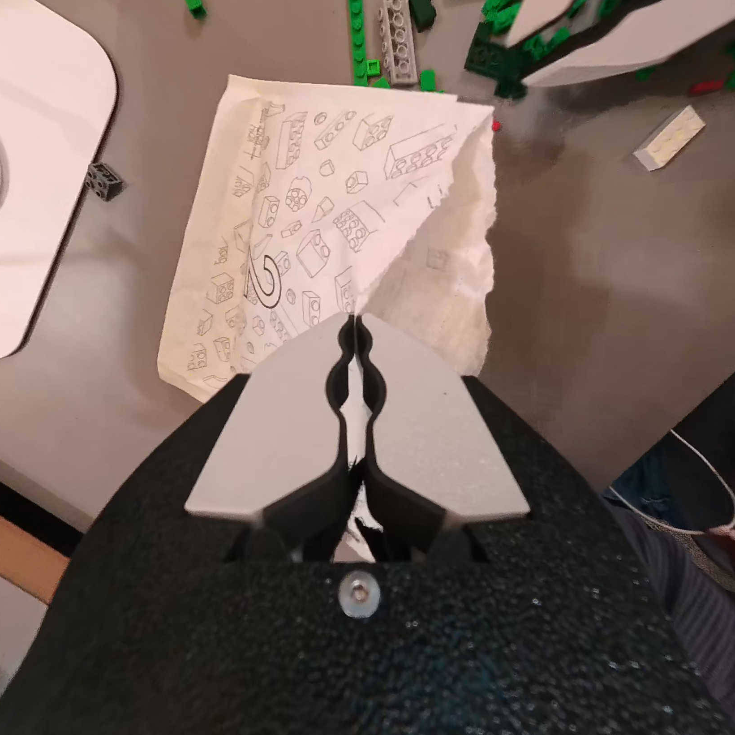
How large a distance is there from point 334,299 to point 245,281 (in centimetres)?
9.4

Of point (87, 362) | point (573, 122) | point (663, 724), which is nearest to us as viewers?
point (663, 724)

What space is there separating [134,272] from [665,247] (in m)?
0.357

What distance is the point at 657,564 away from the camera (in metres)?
0.225

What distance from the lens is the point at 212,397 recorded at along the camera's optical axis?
0.088 m

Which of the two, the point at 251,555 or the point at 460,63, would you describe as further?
the point at 460,63

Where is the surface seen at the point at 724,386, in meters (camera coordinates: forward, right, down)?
(0.278, 0.262, 0.012)

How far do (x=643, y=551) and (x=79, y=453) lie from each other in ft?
1.273

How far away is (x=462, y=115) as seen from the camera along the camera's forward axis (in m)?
0.127

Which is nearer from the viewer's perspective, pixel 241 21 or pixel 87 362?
pixel 241 21

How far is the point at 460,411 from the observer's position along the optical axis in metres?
0.086

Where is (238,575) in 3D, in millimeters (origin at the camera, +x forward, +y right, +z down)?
(53, -18, 29)

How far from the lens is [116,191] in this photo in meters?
0.221

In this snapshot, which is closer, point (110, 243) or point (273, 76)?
point (273, 76)

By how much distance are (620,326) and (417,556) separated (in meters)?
0.206

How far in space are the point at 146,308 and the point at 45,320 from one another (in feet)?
0.237

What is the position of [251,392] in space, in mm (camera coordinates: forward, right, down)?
(90, -29, 6)

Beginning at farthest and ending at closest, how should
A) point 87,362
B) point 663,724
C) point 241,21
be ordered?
point 87,362 → point 241,21 → point 663,724

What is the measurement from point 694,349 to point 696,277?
0.167 ft

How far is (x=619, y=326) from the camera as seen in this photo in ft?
0.841

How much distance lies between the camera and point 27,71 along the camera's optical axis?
19.8cm

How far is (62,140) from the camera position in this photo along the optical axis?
0.209m

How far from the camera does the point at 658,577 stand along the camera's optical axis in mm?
221
